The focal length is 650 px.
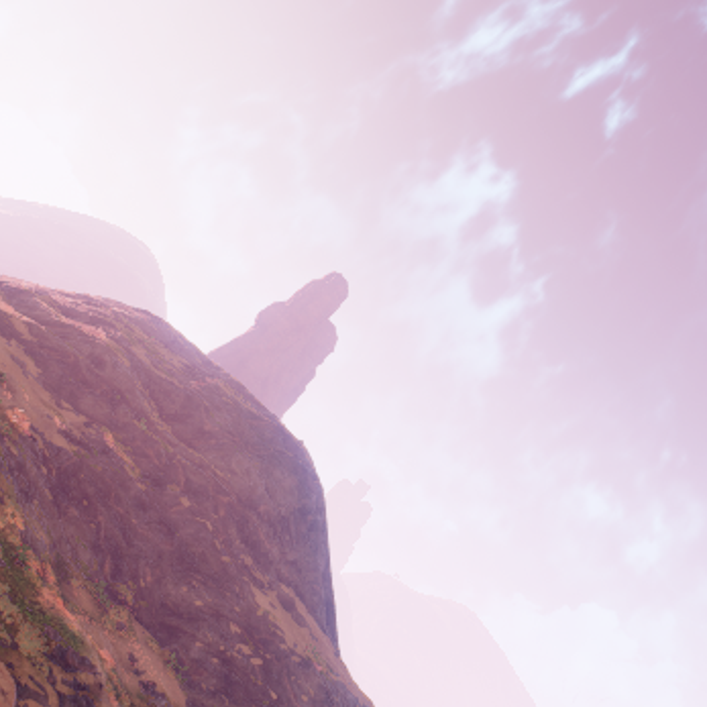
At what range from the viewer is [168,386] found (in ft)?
166

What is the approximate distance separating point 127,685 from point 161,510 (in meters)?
12.6

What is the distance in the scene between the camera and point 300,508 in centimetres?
5316

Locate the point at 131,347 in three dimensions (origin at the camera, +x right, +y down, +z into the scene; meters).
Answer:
(-15.89, -0.56, 50.45)

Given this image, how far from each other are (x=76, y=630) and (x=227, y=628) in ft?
43.0

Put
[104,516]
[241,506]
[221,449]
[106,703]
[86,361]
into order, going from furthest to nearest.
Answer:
[221,449] → [241,506] → [86,361] → [104,516] → [106,703]

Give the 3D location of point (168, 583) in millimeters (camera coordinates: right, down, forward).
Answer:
(-8947, 11406, 34760)

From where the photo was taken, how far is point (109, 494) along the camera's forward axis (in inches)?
1373

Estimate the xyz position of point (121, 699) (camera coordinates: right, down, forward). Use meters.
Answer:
(-7.78, 11.88, 24.48)

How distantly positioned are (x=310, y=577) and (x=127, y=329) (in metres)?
24.6

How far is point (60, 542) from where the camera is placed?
2977 centimetres

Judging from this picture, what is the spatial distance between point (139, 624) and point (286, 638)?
1041 centimetres

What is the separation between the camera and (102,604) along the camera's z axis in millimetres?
29682

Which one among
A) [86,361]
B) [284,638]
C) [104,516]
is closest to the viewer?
[104,516]

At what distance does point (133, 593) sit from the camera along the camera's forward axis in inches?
1270

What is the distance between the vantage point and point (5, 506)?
25317 millimetres

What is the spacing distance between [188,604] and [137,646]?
18.3 feet

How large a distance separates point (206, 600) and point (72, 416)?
12.2 m

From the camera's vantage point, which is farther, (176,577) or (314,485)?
(314,485)

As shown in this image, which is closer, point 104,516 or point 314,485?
point 104,516

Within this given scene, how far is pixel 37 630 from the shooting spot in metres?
21.7

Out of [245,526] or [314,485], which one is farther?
[314,485]

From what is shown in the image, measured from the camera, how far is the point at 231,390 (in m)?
62.6
